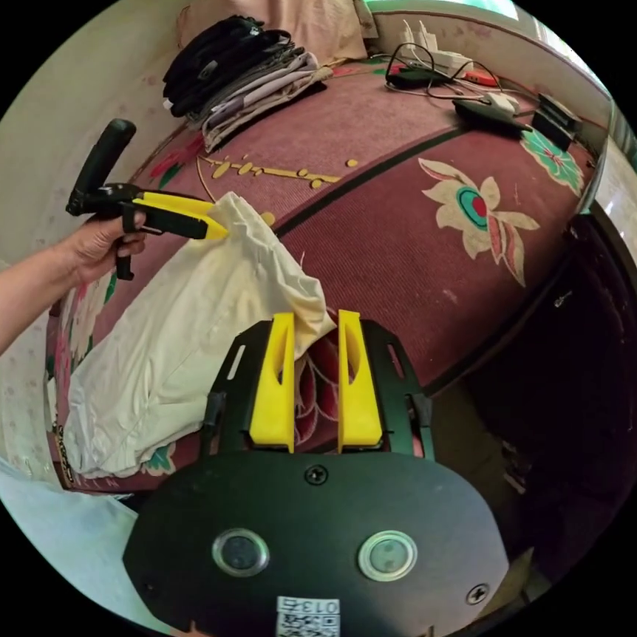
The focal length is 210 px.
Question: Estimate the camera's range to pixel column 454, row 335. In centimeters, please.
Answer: Around 20.1 cm.

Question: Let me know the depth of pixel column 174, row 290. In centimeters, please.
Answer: Around 30.6 cm.

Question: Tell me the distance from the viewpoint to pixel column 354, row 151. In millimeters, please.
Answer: Around 298 mm.

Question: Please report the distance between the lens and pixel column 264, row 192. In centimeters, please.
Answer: Around 33.6 cm.

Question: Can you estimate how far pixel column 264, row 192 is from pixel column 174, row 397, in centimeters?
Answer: Around 38.2 cm.

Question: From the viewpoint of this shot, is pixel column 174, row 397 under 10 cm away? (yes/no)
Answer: No.

